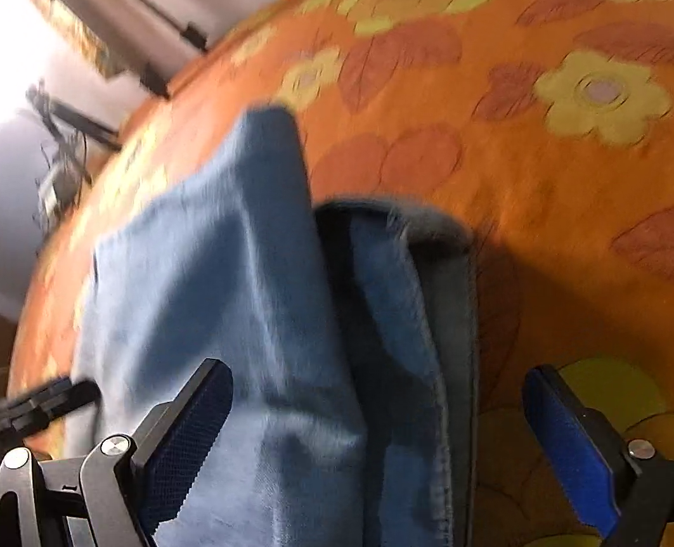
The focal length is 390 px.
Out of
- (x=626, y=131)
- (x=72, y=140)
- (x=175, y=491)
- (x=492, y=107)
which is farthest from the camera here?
(x=72, y=140)

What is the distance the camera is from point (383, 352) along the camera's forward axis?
0.371 ft

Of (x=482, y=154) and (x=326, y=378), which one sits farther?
(x=482, y=154)

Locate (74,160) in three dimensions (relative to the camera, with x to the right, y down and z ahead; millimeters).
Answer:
(-441, -179, 528)

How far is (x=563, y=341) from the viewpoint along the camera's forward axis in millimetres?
111

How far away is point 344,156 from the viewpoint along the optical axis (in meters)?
0.206

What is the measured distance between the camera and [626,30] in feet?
0.443

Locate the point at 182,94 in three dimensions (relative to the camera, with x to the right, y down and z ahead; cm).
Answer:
(-20.4, -22.8, 44.4)

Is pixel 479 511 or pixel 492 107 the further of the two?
pixel 492 107

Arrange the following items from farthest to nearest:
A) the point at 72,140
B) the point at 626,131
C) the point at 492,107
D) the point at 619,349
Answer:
1. the point at 72,140
2. the point at 492,107
3. the point at 626,131
4. the point at 619,349

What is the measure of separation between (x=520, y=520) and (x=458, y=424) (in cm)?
4.1

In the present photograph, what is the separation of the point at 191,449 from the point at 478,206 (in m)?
0.132

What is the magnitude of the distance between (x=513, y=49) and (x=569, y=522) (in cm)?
21.8

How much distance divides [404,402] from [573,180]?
0.342 feet

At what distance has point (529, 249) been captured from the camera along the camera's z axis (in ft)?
0.425

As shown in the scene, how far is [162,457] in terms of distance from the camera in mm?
72

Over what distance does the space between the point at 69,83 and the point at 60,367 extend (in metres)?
0.487

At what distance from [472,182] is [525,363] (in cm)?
7.8

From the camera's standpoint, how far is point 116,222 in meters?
0.383

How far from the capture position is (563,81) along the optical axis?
0.483 feet

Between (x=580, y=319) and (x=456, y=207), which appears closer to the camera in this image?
(x=580, y=319)

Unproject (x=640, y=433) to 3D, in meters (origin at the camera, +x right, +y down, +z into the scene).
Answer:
(0.089, 0.050, 0.085)

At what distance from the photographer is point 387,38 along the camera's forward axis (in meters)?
0.238
